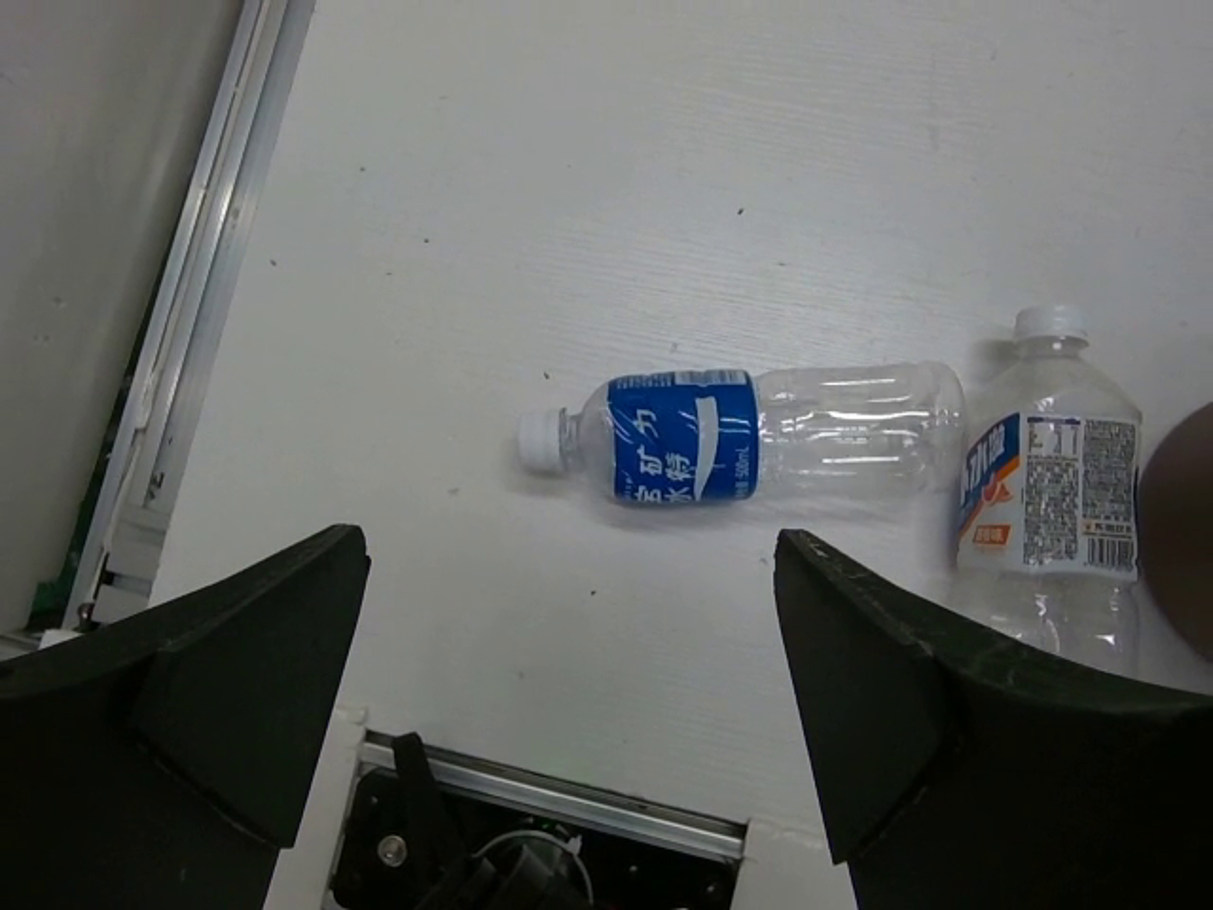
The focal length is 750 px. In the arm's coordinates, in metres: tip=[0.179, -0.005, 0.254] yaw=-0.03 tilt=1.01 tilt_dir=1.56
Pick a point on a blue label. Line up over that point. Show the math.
Blue label: pixel (685, 425)
Going straight down, the gripper lands at: (600, 552)
Error right in the image ~ 0.039 m
Error up in the image ~ 0.057 m
Image right, in the arm's axes = (cos(yaw), sin(yaw)) = (cos(-0.03), sin(-0.03)) = (1.000, -0.030)
Image up, in the arm's axes = (-sin(yaw), cos(yaw)) = (0.030, 1.000)
Move = error right * image right + error up * image up = 0.039 * (1.000, -0.030) + 0.057 * (0.030, 1.000) = (0.041, 0.056) m
New position = tip + move = (0.179, -0.005) + (0.041, 0.056) = (0.220, 0.051) m
Length of the move = sqrt(0.041**2 + 0.056**2) = 0.069 m
Lined up already (within 0.02 m)? 0.069 >= 0.02, so no
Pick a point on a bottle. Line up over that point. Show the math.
Bottle: pixel (1047, 548)
Going straight down, the gripper lands at: (600, 552)
Error right in the image ~ 0.197 m
Error up in the image ~ 0.002 m
Image right, in the arm's axes = (cos(yaw), sin(yaw)) = (cos(-0.03), sin(-0.03)) = (1.000, -0.030)
Image up, in the arm's axes = (-sin(yaw), cos(yaw)) = (0.030, 1.000)
Move = error right * image right + error up * image up = 0.197 * (1.000, -0.030) + 0.002 * (0.030, 1.000) = (0.197, -0.004) m
New position = tip + move = (0.179, -0.005) + (0.197, -0.004) = (0.376, -0.009) m
Length of the move = sqrt(0.197**2 + (-0.004)**2) = 0.197 m
Lined up already (within 0.02 m)? 0.197 >= 0.02, so no
